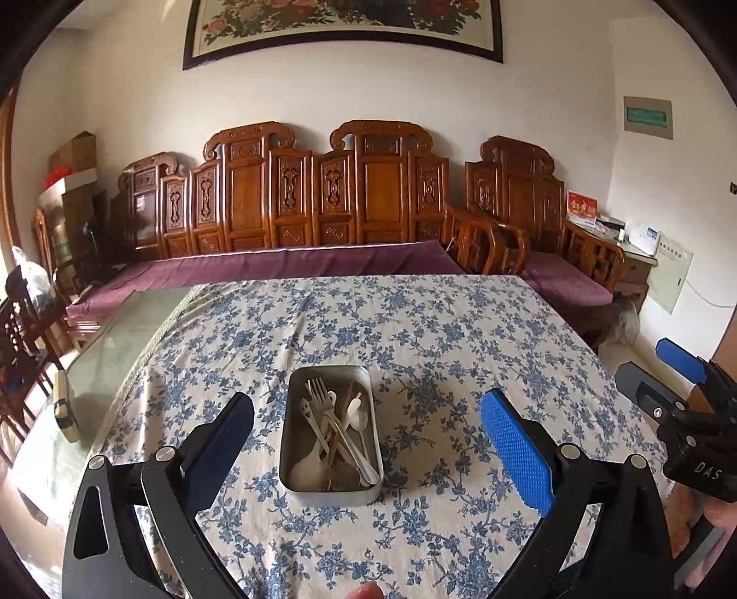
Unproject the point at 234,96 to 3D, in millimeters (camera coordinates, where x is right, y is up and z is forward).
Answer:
(-712, 1162, 1053)

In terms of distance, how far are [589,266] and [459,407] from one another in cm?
136.8

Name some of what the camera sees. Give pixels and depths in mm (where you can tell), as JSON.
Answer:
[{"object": "pale plastic spoon", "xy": [303, 469], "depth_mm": 310}, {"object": "rectangular silver metal tin", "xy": [330, 488]}, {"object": "metal fork", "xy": [319, 396], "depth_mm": 412}]

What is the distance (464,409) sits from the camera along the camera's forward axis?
423 mm

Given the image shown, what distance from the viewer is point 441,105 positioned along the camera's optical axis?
3.828 ft

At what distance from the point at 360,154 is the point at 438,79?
2.063ft

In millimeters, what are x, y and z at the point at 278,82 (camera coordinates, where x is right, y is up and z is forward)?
(-463, 1202, 1051)

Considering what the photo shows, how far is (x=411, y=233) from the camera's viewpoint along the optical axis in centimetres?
139.7

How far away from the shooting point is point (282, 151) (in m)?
1.212

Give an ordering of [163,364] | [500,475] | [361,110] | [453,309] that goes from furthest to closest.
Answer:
[361,110], [453,309], [163,364], [500,475]

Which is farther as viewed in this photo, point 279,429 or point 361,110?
point 361,110

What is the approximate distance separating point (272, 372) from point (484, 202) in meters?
1.388

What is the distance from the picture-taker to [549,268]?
117.0cm

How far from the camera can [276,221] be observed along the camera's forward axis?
1330mm

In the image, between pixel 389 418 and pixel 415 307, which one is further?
pixel 415 307

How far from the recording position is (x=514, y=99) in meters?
1.121

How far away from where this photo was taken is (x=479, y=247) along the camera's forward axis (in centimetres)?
101.8

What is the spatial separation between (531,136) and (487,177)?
1.483 feet
